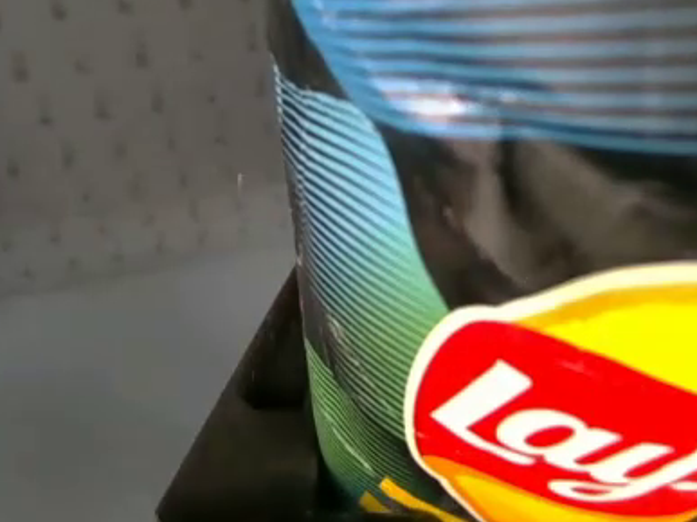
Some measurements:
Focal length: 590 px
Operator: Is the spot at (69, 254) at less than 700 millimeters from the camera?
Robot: yes
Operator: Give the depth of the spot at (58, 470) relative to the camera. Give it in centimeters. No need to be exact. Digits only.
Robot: 29
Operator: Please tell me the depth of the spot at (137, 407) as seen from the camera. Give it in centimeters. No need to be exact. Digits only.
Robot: 31
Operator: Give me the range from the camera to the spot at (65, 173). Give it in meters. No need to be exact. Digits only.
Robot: 0.30
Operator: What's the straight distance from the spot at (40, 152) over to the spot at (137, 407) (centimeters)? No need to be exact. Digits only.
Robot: 13
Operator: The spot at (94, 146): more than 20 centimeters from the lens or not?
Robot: yes
